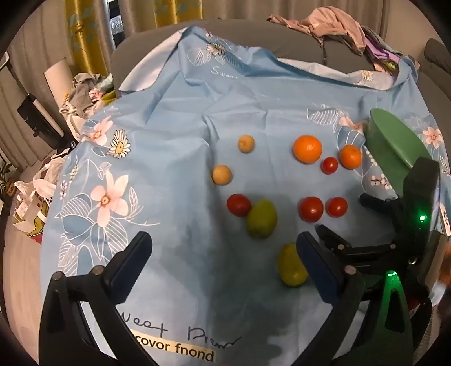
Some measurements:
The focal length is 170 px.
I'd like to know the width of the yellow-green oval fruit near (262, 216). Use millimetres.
I'd say 32mm.

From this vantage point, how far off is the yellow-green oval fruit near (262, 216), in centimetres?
Depth: 17.2cm.

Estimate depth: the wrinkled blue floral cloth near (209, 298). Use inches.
5.7in or so.

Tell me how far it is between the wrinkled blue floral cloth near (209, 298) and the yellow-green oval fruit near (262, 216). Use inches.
Just about 4.0in.

